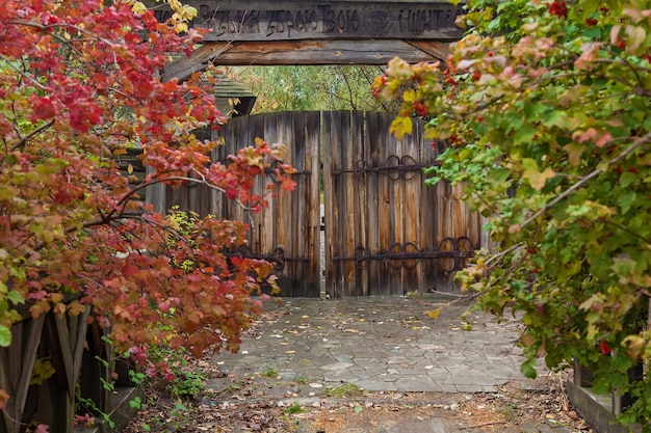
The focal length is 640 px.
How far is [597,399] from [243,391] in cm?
226

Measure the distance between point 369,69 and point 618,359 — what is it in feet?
34.3

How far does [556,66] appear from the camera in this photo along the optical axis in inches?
67.7

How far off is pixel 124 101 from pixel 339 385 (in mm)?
2531

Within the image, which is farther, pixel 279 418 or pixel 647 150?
pixel 279 418

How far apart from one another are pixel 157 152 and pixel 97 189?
0.29 metres

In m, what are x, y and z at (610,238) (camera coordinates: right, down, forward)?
(0.77, 0.06, 1.73)

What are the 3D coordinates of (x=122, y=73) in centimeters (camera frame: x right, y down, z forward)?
(-71, -50, 224)

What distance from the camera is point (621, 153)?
1673 millimetres

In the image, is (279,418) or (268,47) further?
(268,47)

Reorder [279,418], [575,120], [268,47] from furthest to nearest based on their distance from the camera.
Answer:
1. [268,47]
2. [279,418]
3. [575,120]

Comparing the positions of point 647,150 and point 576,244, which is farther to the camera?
point 576,244

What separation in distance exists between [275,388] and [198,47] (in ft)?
12.9

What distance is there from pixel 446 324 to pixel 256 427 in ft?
9.77

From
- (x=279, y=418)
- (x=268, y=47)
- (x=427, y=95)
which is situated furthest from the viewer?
(x=268, y=47)

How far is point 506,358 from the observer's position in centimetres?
509

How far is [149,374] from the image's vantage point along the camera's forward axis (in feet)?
12.7

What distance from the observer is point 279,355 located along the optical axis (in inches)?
207

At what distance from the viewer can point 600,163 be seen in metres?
1.63

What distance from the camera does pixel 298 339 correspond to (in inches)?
228

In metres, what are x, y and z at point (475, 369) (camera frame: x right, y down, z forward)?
(1.13, 1.15, 4.83)

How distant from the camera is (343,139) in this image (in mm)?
7547

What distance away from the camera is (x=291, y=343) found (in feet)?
18.5
